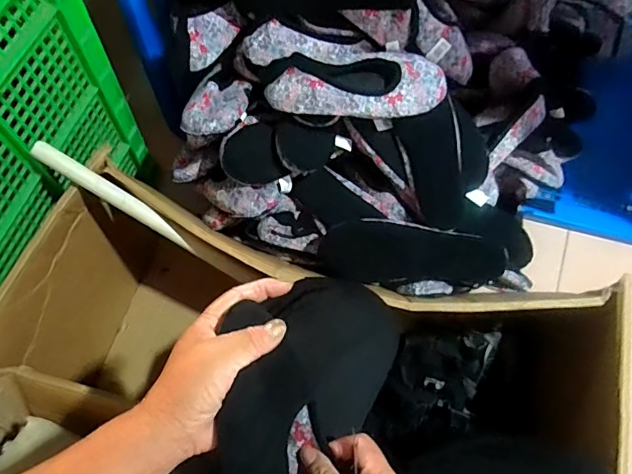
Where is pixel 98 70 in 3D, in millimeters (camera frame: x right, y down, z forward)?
(-317, -241, 686)

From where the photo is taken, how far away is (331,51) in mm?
732

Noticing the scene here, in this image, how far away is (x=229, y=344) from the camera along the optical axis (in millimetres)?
334

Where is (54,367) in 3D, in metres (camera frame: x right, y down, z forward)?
(-0.400, 0.200, 0.693)

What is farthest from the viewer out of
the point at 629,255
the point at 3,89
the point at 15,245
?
the point at 629,255

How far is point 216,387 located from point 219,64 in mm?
604

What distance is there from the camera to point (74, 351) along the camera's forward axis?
732mm

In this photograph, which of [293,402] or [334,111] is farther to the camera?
[334,111]

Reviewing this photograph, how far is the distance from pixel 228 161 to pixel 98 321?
354 mm

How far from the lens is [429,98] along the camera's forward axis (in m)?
0.72

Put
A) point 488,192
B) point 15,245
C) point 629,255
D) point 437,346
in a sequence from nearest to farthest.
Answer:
point 15,245 < point 437,346 < point 488,192 < point 629,255

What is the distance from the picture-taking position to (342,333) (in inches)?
18.38

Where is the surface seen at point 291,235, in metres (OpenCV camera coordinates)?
(-0.039, -0.002, 0.748)

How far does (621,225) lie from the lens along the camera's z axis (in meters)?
0.99

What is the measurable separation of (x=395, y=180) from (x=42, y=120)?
1.663ft

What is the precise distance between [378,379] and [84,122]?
55.9 cm

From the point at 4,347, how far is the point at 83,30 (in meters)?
0.43

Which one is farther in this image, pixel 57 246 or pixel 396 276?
pixel 396 276

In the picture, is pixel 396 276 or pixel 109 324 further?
pixel 109 324

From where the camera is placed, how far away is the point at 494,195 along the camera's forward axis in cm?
85.1

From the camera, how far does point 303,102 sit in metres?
0.69

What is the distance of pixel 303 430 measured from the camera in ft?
1.29

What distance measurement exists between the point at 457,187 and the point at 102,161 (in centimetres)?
51.6
